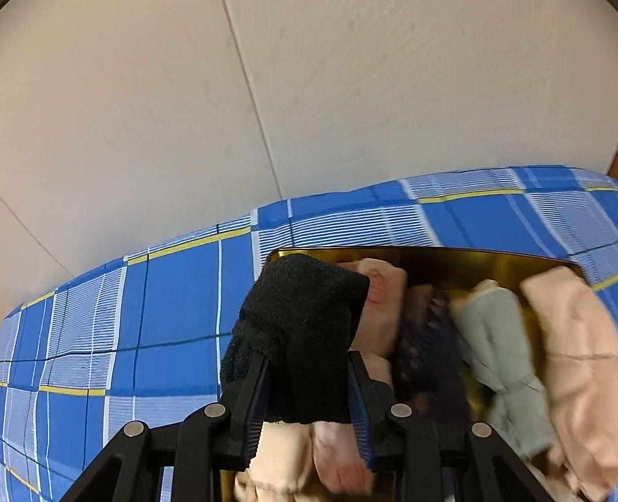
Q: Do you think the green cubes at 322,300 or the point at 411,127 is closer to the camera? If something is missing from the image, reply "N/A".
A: N/A
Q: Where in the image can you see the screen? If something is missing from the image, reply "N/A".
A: N/A
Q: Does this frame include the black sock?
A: yes
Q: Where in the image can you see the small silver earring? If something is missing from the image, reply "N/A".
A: N/A
